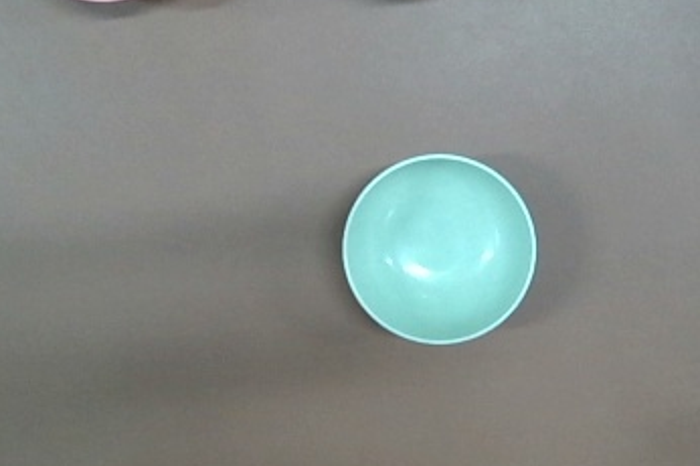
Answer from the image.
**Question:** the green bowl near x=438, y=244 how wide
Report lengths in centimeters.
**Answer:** 13.8

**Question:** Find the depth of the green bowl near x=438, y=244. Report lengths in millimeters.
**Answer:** 588

